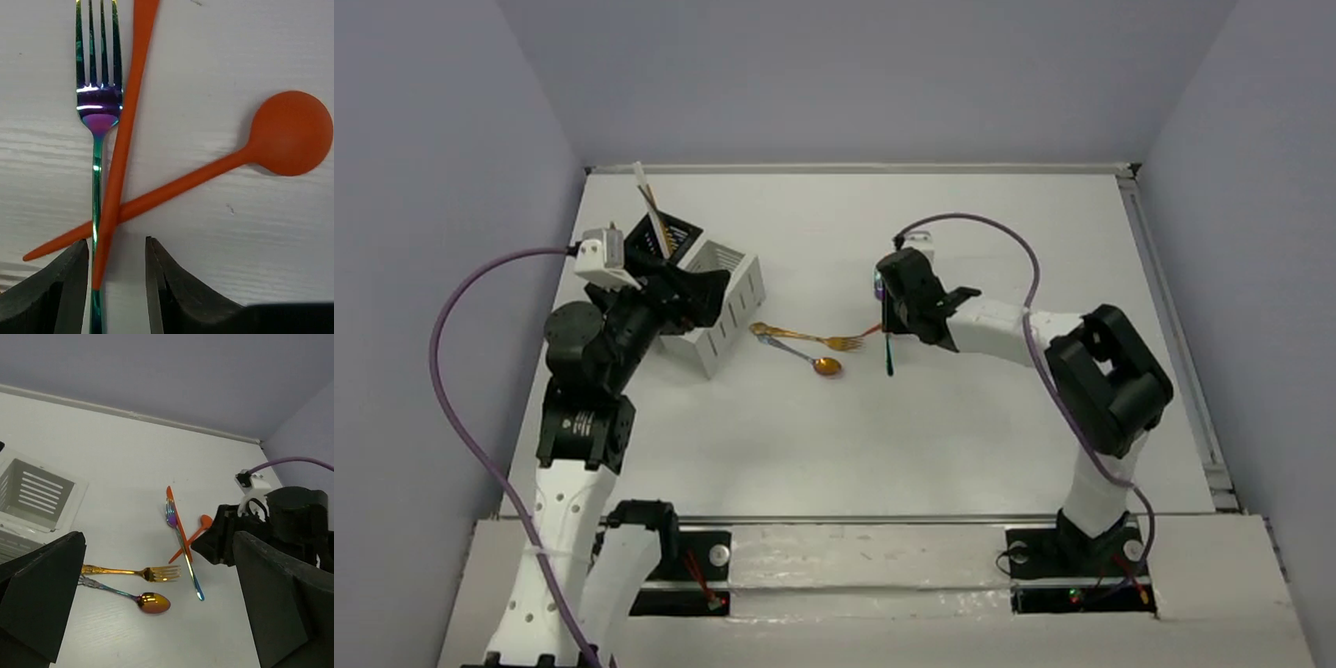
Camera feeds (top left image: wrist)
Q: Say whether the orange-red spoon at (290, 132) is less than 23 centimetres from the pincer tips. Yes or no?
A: Yes.
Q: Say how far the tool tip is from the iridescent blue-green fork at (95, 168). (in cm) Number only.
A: 4.6
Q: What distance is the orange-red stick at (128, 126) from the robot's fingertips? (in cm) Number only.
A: 6.2
